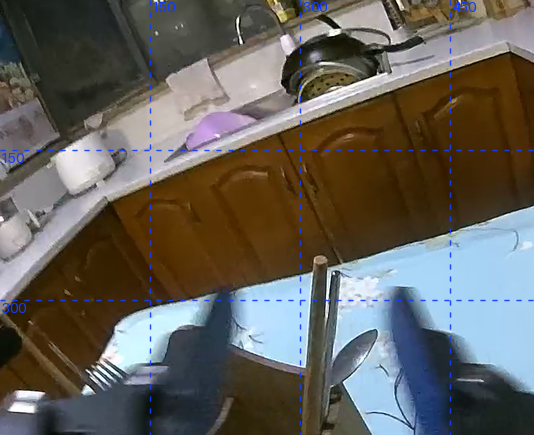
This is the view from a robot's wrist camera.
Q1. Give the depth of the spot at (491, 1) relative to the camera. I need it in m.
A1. About 1.18 m

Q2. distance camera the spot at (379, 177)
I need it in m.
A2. About 1.20 m

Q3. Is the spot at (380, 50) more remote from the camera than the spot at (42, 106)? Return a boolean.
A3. False

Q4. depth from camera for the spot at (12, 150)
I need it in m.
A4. About 1.83 m

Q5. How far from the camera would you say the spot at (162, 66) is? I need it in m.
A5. About 1.89 m

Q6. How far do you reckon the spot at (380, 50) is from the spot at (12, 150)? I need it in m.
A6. About 1.79 m

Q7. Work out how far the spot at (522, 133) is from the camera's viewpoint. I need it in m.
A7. About 1.03 m

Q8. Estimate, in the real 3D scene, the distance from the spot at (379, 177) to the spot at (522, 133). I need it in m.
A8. About 0.46 m

